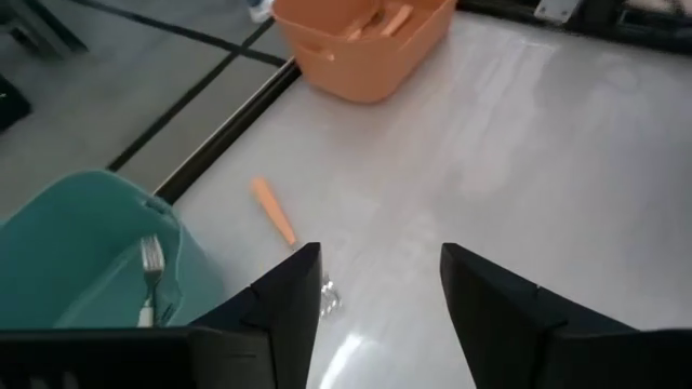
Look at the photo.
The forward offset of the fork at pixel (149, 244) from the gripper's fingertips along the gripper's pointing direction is 27.5 cm.
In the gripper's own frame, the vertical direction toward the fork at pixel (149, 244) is down.
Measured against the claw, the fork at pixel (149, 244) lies left.
